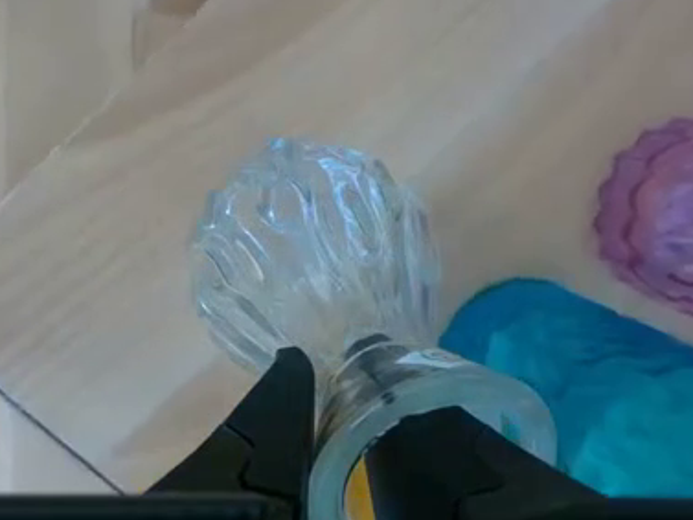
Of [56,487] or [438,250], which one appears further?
[56,487]

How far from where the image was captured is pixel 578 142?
0.731ft

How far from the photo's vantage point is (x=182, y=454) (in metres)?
0.21

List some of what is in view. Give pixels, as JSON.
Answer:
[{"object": "clear ribbed round vase", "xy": [313, 252]}]

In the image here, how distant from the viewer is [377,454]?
0.09 m

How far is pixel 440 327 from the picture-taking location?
219mm

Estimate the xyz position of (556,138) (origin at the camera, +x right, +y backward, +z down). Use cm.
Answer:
(7.4, -22.0, -4.3)

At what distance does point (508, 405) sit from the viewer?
3.51 inches

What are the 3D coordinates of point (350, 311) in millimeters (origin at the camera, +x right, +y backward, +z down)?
(0, -113, 10)

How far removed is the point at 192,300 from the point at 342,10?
107mm

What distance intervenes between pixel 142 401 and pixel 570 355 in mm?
139

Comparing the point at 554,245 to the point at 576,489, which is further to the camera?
the point at 554,245

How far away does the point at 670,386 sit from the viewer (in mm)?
148

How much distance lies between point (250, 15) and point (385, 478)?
0.497 ft

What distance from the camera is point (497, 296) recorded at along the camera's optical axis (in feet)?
0.71

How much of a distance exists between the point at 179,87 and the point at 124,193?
1.51 inches

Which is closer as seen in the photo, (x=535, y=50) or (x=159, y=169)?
(x=159, y=169)

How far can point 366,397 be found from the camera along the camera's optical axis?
8.6cm
